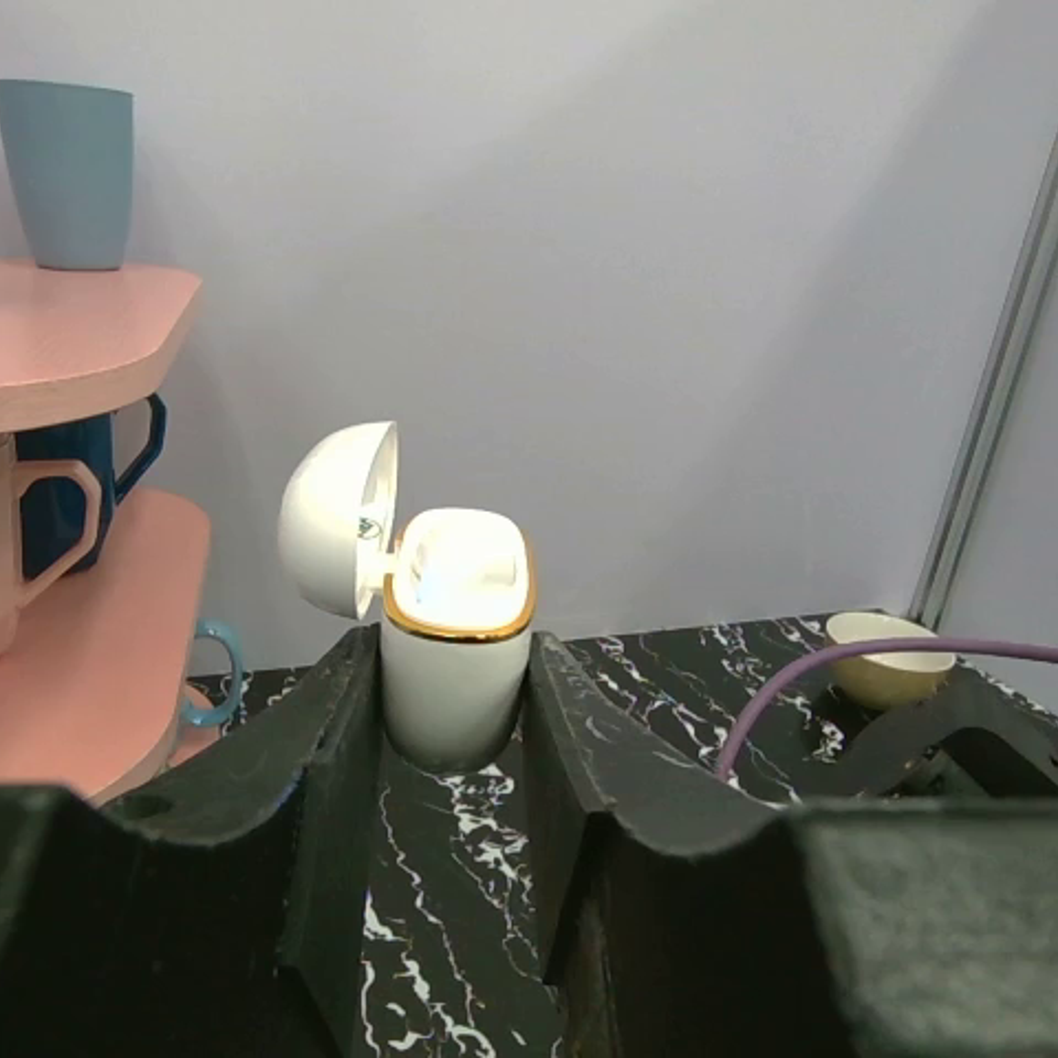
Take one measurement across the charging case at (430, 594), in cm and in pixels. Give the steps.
Actual size ≈ 5.1 cm
Endpoints: (334, 435), (511, 728)
Size in the image = √((511 - 334)² + (728 - 435)²) = 342 px
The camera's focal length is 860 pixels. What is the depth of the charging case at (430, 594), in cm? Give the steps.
Depth = focal length × actual size / size in the image = 860 × 5.1 / 342 = 12.8 cm
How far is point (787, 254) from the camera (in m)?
0.80
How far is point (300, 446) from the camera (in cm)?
72.3
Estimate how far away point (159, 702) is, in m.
0.40
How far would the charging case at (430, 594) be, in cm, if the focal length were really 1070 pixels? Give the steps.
Depth = focal length × actual size / size in the image = 1070 × 5.1 / 342 = 16.0 cm
